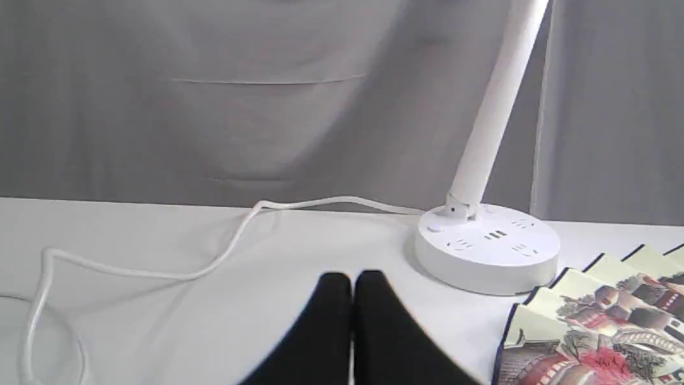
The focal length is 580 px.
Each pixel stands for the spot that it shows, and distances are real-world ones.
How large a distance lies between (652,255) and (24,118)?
58.15 inches

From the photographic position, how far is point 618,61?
1351 mm

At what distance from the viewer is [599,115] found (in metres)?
1.400

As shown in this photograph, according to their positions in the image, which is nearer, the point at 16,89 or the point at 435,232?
the point at 435,232

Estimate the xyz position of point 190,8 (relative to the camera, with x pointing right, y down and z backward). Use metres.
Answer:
(-0.372, -0.452, -1.413)

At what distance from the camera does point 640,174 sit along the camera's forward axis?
4.707ft

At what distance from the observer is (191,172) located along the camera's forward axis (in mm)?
1555

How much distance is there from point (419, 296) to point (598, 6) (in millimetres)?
1070

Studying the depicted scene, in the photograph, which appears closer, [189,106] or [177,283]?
[177,283]

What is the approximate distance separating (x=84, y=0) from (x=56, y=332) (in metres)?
1.173

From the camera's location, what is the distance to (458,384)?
74 millimetres

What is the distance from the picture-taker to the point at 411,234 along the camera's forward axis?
659 millimetres

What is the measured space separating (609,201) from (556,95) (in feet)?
1.012

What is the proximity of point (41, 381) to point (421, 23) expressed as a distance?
1158mm

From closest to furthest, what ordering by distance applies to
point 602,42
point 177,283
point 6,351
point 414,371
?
point 414,371 < point 6,351 < point 177,283 < point 602,42

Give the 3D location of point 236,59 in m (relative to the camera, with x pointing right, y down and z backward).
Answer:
(-0.265, -0.334, -1.446)

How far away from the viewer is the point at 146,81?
4.844 feet

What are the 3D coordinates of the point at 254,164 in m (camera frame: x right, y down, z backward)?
(-0.232, -0.075, -1.531)

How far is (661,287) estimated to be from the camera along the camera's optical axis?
561 mm

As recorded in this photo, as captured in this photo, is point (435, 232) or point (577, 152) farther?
point (577, 152)

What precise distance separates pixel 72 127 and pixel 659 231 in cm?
138.3

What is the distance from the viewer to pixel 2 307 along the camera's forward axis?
51.0 centimetres

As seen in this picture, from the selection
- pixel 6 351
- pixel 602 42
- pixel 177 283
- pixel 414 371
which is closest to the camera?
pixel 414 371
